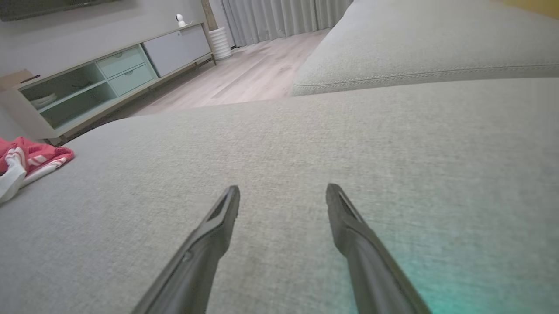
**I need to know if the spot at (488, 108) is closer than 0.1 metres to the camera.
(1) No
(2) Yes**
1

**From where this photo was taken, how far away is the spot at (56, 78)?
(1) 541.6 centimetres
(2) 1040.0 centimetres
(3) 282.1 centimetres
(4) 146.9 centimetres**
4

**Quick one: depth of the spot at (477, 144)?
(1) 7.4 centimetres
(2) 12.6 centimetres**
2

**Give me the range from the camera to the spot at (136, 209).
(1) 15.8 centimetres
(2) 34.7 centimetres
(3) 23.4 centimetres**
1

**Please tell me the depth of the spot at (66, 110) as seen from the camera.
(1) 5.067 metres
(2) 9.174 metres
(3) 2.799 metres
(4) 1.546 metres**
4

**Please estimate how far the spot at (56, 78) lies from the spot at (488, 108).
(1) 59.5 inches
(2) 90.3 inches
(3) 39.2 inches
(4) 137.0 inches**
2

